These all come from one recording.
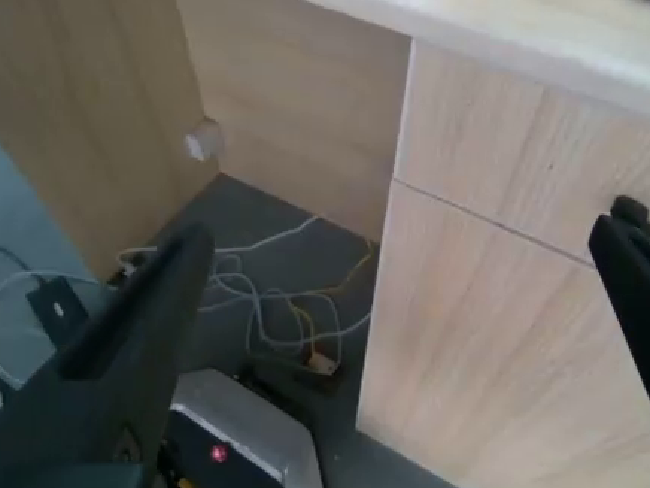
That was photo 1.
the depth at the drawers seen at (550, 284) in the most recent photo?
0.43 metres
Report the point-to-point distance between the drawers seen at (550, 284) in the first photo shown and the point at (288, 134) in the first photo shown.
0.91 metres
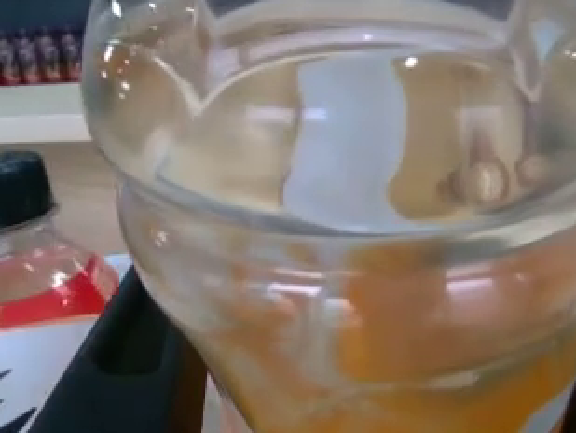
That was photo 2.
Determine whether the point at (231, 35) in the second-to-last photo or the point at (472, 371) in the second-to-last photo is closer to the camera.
the point at (472, 371) in the second-to-last photo
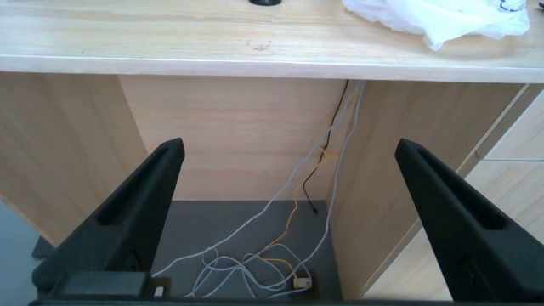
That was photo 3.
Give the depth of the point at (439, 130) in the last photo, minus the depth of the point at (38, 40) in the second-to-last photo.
-1.39 metres
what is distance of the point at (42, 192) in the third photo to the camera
0.58 metres
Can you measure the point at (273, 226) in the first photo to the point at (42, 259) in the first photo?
0.59 metres
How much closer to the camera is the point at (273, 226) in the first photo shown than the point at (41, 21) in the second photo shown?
0.64 metres
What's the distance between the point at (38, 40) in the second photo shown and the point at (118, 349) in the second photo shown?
2.04 metres
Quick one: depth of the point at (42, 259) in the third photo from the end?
1.33 metres
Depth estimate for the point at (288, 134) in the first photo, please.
1.24 metres
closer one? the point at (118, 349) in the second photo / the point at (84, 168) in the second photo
the point at (118, 349) in the second photo
